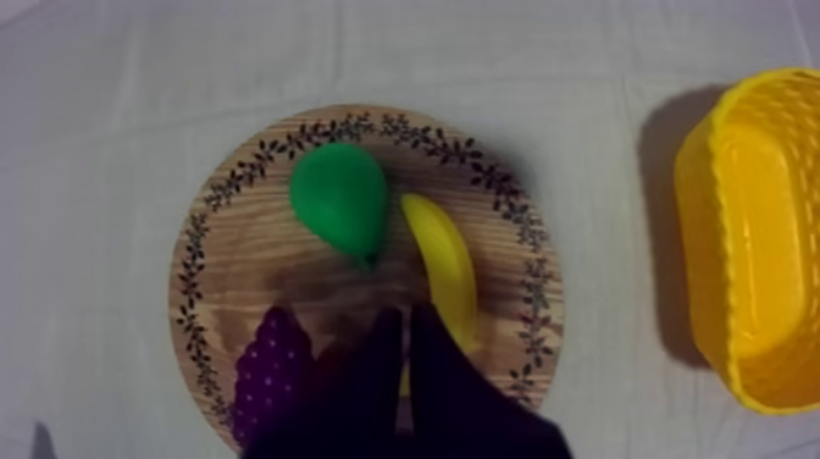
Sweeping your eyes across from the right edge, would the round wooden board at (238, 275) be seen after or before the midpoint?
After

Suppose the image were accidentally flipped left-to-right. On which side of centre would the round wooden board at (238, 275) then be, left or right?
Right

